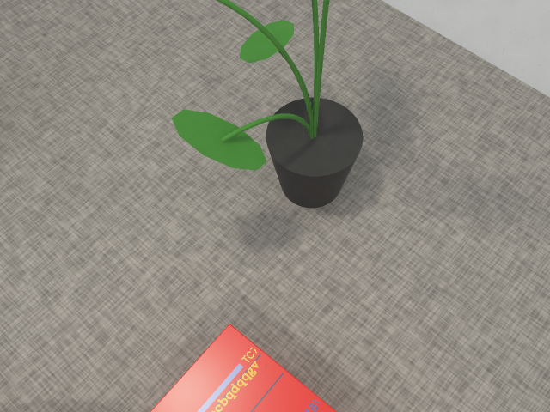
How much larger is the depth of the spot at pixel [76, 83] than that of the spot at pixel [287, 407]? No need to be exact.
23 cm.
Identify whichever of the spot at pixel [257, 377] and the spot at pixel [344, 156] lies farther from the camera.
The spot at pixel [344, 156].
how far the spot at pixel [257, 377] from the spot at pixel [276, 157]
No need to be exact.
19 cm.
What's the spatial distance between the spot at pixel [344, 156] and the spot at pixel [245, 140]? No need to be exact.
10 cm.
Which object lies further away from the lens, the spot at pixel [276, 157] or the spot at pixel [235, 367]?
The spot at pixel [276, 157].
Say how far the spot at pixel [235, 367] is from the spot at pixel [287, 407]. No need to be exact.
5 cm.
